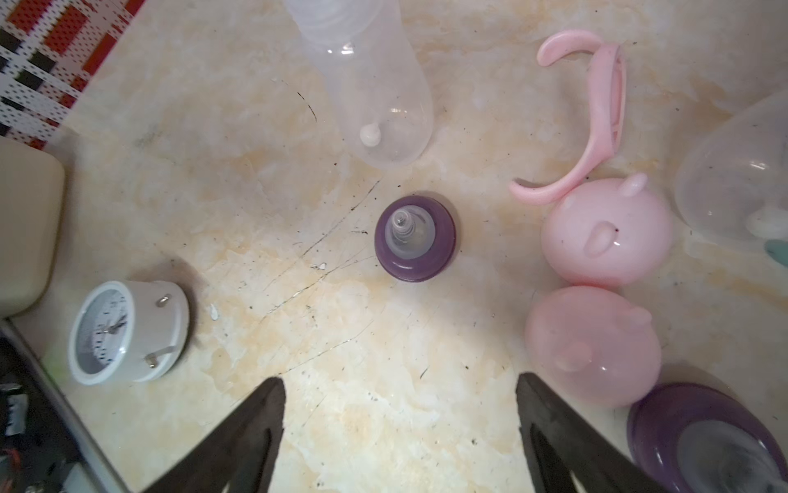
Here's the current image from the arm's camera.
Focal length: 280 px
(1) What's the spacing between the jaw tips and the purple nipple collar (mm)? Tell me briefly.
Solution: Looks like 125 millimetres.
